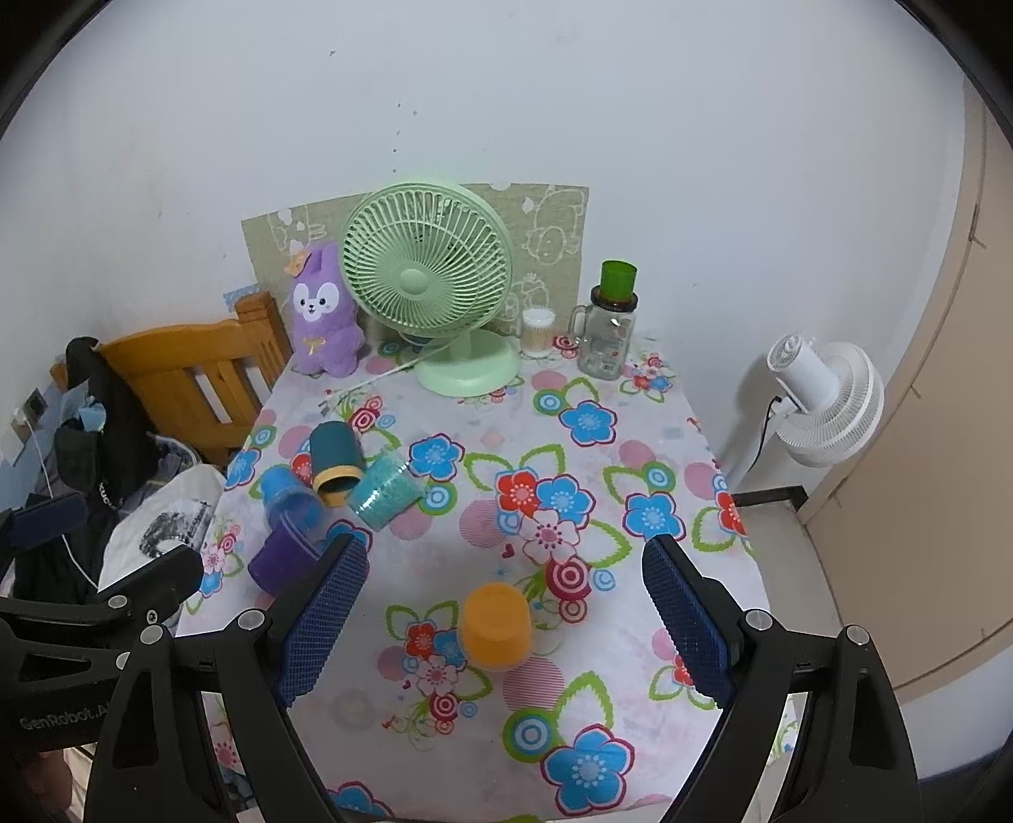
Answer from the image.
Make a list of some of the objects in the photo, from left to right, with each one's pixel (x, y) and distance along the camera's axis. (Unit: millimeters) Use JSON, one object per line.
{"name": "wooden chair", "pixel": [232, 329], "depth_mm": 607}
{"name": "blue plastic cup", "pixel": [282, 492], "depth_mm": 382}
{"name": "purple cup", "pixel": [286, 556], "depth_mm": 345}
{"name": "purple plush toy", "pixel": [327, 337], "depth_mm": 588}
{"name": "cotton swab container", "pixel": [388, 487], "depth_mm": 411}
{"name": "green desk fan", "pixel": [433, 262], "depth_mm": 397}
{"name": "orange cup", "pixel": [495, 627], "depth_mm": 286}
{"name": "cotton swab container", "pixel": [537, 323], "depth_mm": 623}
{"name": "glass jar", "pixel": [604, 340], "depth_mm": 574}

